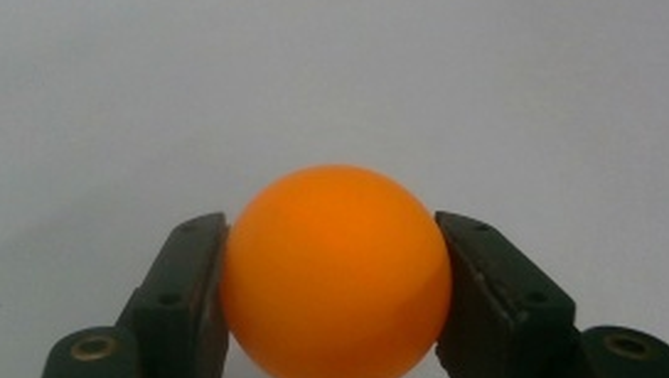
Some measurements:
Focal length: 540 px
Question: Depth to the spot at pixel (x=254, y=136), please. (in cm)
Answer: approximately 18.9 centimetres

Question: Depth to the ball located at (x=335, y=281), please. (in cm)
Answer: approximately 6.9 centimetres

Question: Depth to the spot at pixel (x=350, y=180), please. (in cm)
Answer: approximately 7.7 centimetres

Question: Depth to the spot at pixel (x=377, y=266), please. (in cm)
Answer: approximately 7.0 centimetres

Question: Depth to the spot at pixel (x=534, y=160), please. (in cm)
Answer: approximately 22.9 centimetres

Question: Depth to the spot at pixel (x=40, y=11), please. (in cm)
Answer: approximately 18.5 centimetres

